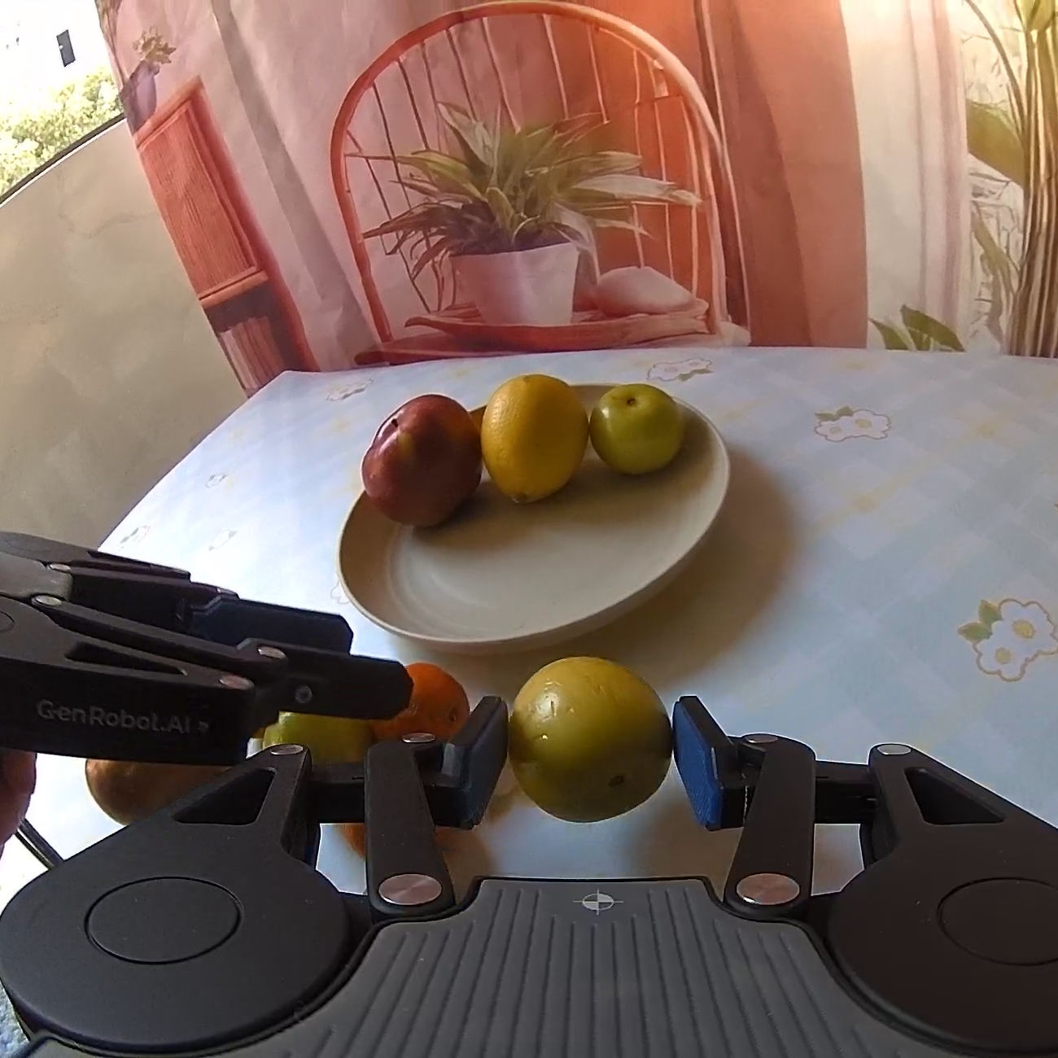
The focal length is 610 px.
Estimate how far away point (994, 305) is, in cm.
41.2
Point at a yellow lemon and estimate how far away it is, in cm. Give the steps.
Pixel: (535, 420)
Edges: (534, 374), (534, 500)
Size in pixels = 500 - 374 = 126 px
Real size: about 6.3 cm
Depth = focal length * real size / size in pixels = 610 * 6.3 / 126 = 30.5 cm
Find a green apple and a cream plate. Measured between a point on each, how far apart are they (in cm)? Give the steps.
Green apple: at (639, 427), depth: about 28.9 cm
Cream plate: at (507, 574), depth: about 28.4 cm
Difference in the image plane: about 9.5 cm
Depth difference = 28.9 - 28.4 = 0.5 cm
Distance = sqrt(difference in the image plane^2 + depth difference^2) = sqrt(9.5^2 + 0.5^2) = 9.5 cm
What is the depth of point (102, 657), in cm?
9.7
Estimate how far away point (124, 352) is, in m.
0.78
